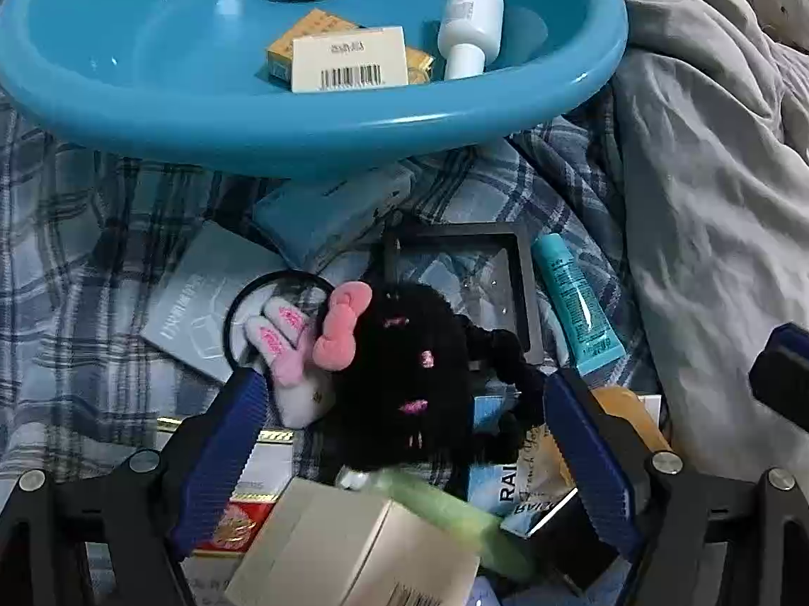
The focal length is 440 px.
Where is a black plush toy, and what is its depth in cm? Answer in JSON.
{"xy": [404, 397], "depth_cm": 13.9}
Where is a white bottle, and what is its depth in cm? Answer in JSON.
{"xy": [475, 4], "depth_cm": 23.7}
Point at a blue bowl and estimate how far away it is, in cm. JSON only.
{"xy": [132, 36], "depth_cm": 21.8}
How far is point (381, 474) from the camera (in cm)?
15.1
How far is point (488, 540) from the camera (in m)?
0.15
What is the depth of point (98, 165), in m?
0.20
